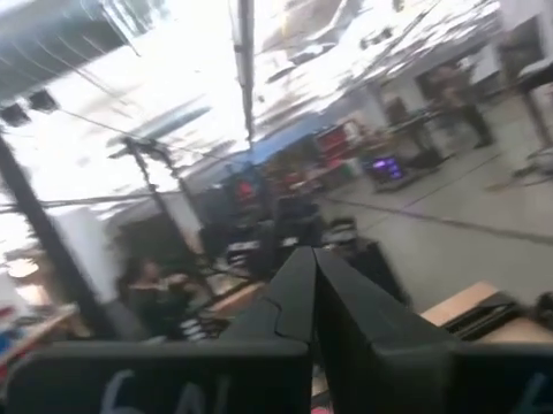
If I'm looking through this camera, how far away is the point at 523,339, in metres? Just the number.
0.67
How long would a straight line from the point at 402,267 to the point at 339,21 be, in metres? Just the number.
2.72
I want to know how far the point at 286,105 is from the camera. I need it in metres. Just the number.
4.31
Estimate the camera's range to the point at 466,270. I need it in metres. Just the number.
2.81
